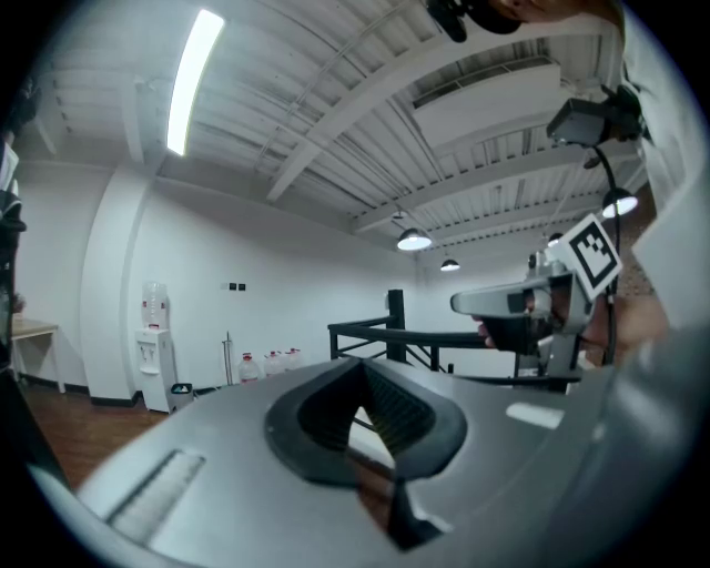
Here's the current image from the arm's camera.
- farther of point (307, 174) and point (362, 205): point (362, 205)
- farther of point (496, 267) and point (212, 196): point (496, 267)
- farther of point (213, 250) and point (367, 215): point (367, 215)
